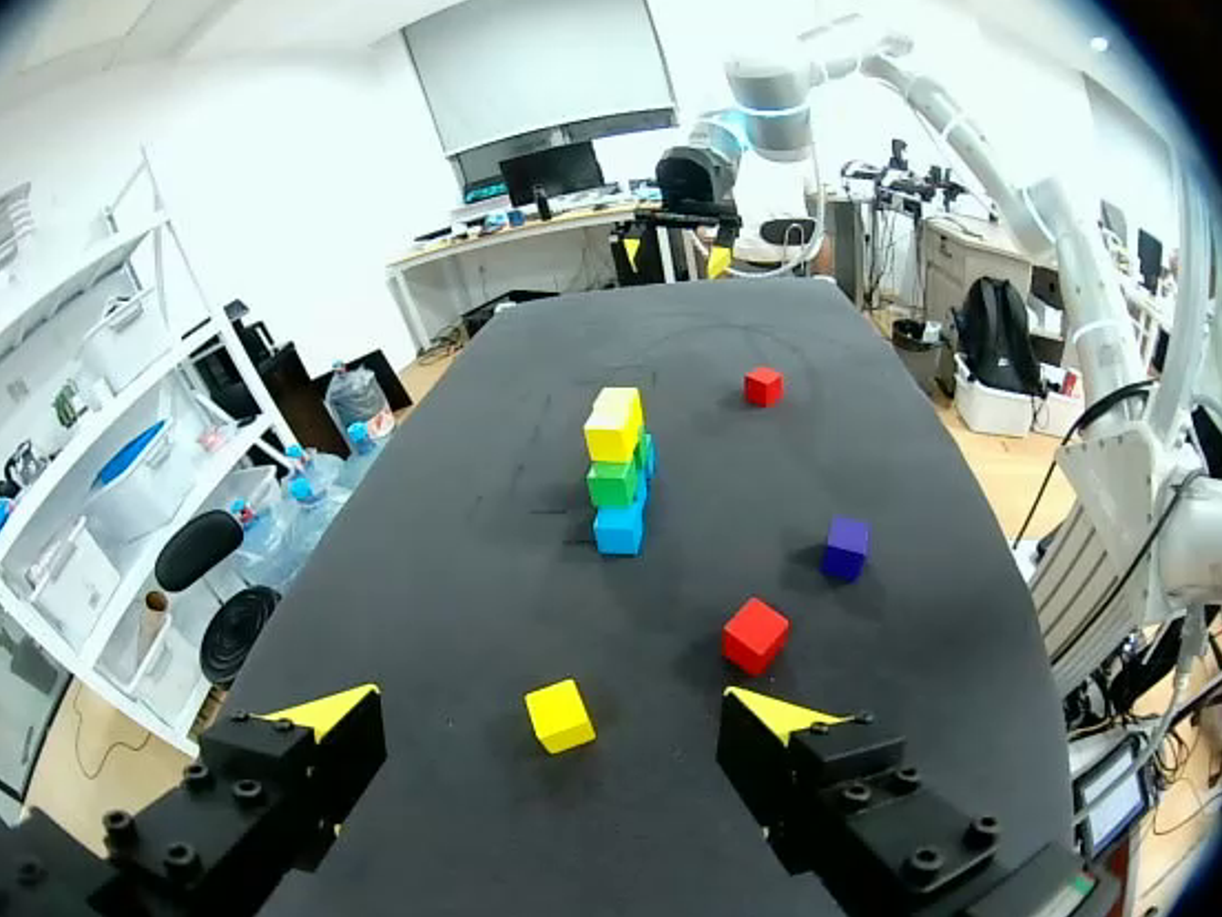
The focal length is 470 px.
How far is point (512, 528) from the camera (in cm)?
41.5
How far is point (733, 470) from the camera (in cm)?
39.5
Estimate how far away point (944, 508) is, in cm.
29.4
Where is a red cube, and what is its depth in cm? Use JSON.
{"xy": [753, 634], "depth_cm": 25.0}
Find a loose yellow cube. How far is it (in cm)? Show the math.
Pixel: (561, 716)
Edges: (533, 728), (585, 707)
Size in the image = sqrt((585 - 533)^2 + (728 - 707)^2) = 56 px
Actual size: about 3.2 cm
Distance = focal length * actual size / size in the image = 470 * 3.2 / 56 = 26.9 cm
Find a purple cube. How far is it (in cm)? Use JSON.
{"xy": [848, 548], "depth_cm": 26.9}
